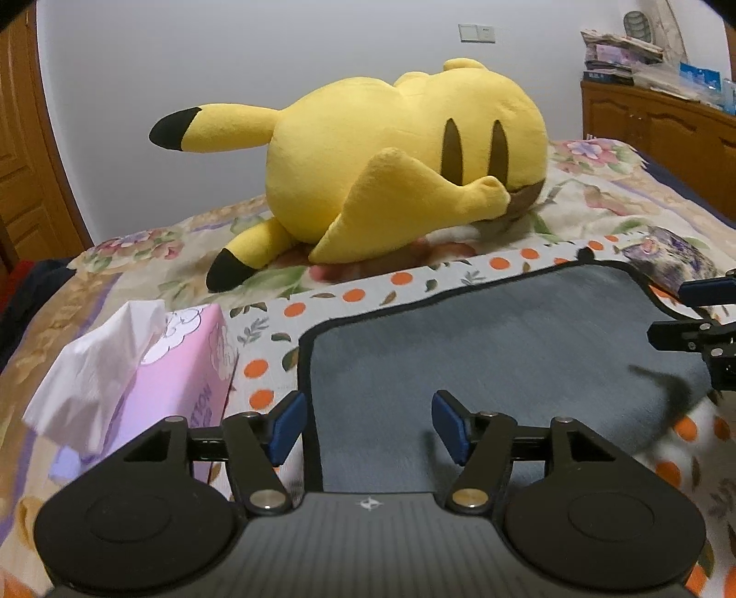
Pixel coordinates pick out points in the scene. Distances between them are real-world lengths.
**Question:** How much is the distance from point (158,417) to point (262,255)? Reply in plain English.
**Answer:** Point (262,255) lies at a distance from point (158,417) of about 314 mm.

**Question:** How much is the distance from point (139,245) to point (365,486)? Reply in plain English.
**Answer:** Point (365,486) lies at a distance from point (139,245) of about 677 mm.

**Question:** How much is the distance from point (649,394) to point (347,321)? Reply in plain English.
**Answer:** Point (347,321) lies at a distance from point (649,394) of about 227 mm.

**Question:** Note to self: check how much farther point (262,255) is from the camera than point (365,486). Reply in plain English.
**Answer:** With point (365,486) set to zero depth, point (262,255) sits at 285 mm.

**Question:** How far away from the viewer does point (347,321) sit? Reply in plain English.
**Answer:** From the look of it, point (347,321) is 273 mm from the camera.

